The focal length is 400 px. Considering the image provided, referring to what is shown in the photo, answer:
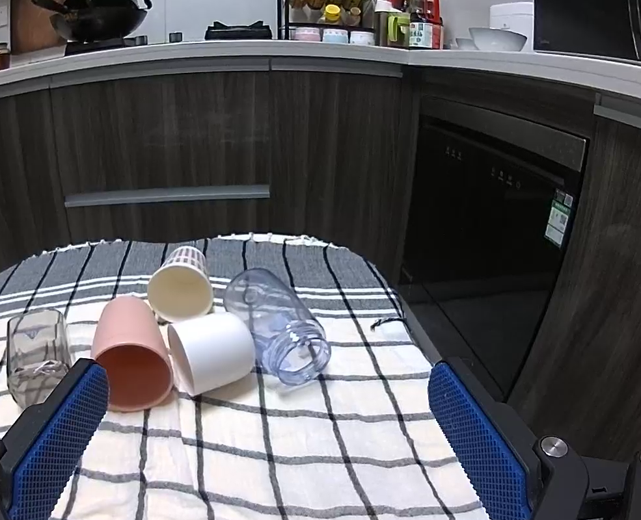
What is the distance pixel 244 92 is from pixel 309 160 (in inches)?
9.98

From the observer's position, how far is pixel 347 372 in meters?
0.379

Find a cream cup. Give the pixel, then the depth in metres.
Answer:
(181, 280), 0.413 metres

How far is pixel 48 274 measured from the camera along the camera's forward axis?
0.492m

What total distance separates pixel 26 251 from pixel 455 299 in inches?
48.04

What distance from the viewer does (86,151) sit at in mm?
903

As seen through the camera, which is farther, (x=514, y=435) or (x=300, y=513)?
(x=300, y=513)

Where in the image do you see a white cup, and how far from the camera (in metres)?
[212,351], 0.318 metres

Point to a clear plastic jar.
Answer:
[276, 322]

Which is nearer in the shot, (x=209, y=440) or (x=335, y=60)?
(x=209, y=440)

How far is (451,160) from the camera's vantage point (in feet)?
2.906

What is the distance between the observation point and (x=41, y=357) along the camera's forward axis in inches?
10.74

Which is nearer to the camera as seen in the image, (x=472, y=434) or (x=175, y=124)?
(x=472, y=434)

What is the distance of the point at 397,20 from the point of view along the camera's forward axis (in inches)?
41.08

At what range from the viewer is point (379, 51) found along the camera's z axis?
928mm

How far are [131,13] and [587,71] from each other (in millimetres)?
1198

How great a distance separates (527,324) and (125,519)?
674 millimetres

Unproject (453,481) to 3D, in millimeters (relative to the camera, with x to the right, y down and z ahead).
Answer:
(108, 170, 265)

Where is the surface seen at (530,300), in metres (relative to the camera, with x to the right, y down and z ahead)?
(0.378, 0.073, 0.643)

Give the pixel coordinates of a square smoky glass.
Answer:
[36,353]

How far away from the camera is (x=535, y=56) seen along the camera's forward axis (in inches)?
20.09

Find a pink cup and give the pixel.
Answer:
[133,355]
